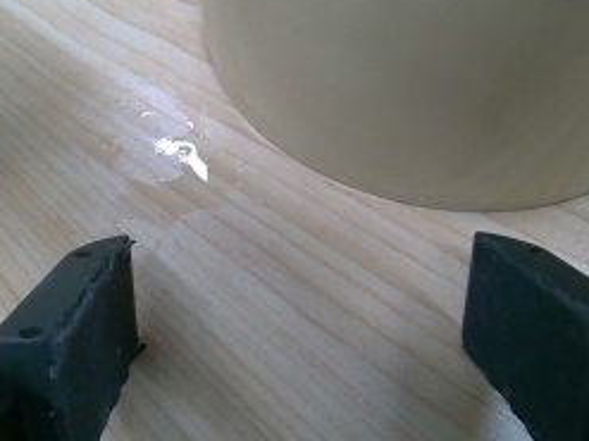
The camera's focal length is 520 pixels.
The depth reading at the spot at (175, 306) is 11 cm.
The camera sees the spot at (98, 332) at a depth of 7 cm.
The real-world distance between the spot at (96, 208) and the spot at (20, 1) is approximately 8 cm.
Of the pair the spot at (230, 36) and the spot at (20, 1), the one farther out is the spot at (20, 1).
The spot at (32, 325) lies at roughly 6 cm from the camera.
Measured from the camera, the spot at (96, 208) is 12 cm away.
